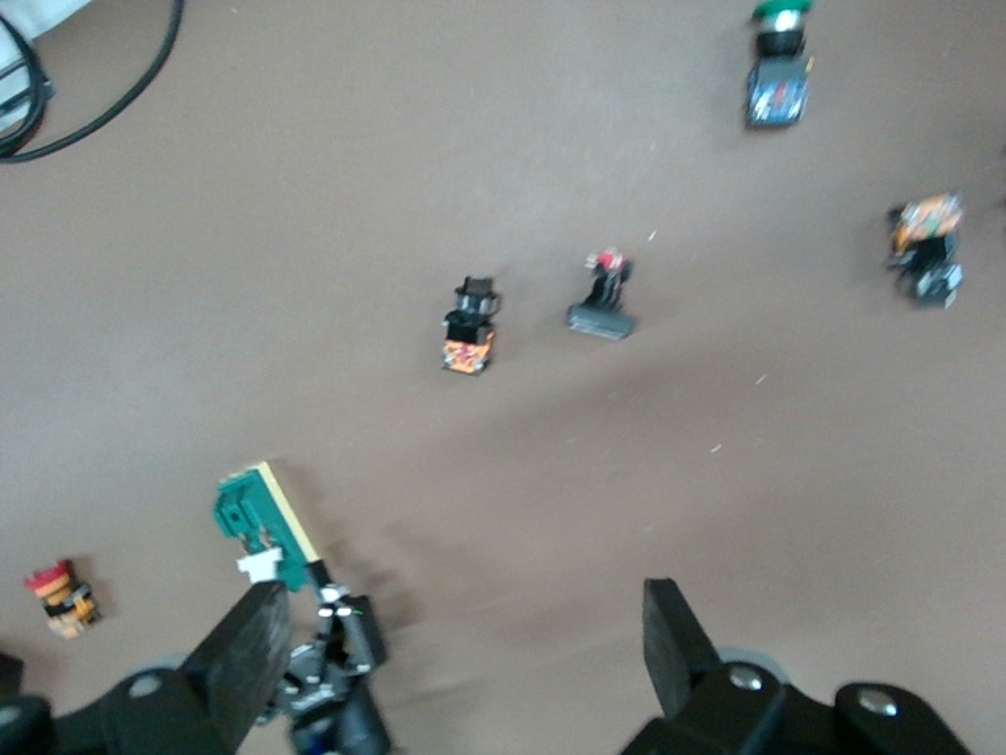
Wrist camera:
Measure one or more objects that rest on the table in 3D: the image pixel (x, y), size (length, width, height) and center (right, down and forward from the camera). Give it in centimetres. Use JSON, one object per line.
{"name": "grey toy with red top", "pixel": [599, 313], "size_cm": [6.4, 5.0, 3.2], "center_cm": [8.3, -6.6, 47.7]}

